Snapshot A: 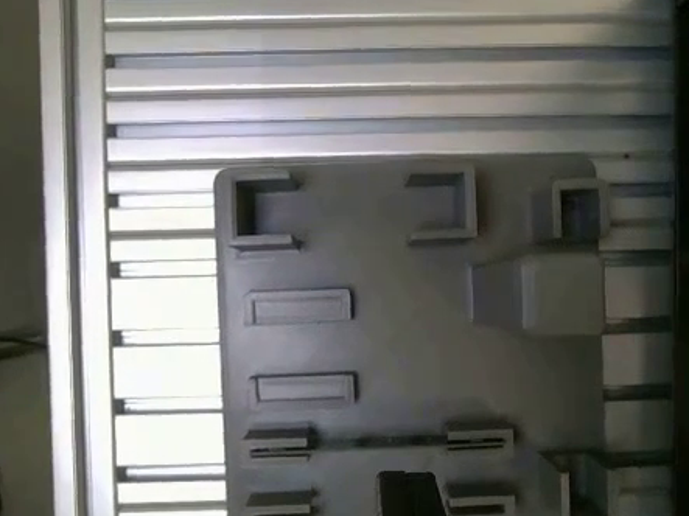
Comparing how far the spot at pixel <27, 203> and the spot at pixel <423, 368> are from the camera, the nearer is the spot at pixel <423, 368>.
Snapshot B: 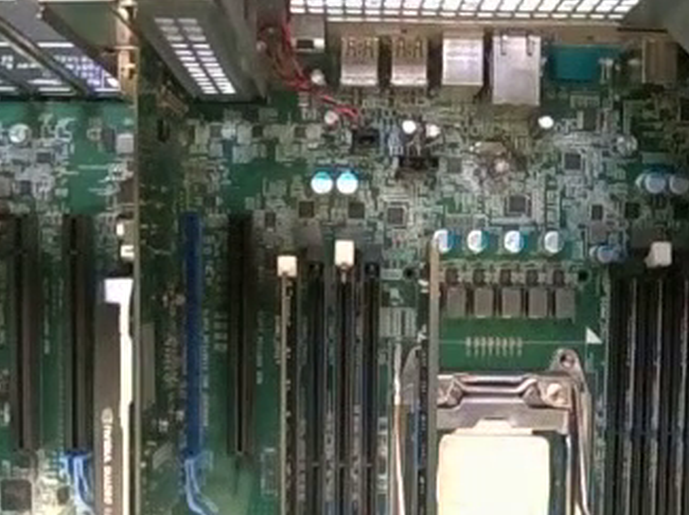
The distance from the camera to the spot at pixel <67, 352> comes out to 308mm.
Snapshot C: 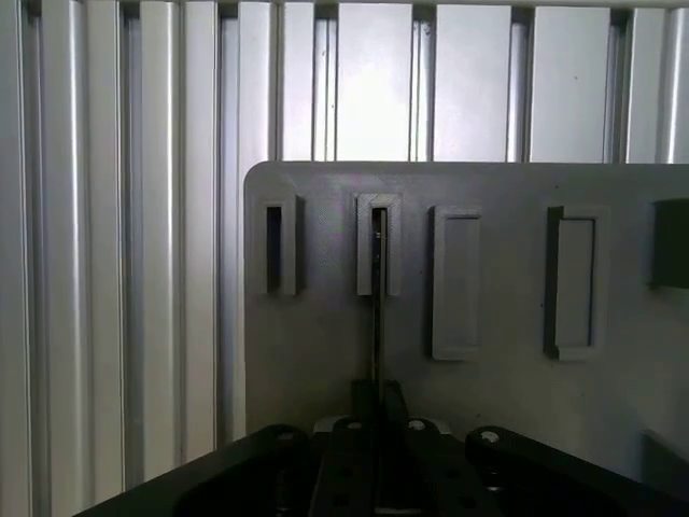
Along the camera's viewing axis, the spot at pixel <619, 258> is 165mm out.
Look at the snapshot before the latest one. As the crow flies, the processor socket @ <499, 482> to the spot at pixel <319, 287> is 100mm.
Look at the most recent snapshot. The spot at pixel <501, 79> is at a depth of 170mm.
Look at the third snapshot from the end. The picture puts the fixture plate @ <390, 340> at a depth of 341mm.
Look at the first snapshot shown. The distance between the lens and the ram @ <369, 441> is 338mm.
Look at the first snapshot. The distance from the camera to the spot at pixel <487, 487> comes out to 332mm.
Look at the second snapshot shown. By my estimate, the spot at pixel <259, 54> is 294mm from the camera.
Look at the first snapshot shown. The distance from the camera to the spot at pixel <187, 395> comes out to 351mm.
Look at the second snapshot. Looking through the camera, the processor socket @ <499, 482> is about 307mm away.
